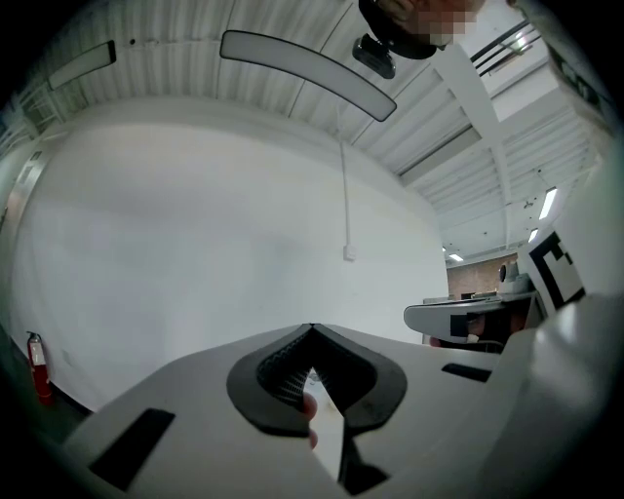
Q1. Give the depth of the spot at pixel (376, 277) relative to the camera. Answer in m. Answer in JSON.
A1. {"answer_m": 1.039}

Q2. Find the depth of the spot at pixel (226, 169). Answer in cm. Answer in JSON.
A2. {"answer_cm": 73.7}

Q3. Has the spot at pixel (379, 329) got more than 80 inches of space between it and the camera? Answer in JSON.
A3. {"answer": false}

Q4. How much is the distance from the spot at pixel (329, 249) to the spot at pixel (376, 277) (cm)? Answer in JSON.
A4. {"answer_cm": 44.9}

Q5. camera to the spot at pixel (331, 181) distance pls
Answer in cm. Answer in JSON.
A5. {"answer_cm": 108.0}

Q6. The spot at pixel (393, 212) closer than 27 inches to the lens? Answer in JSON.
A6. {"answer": false}

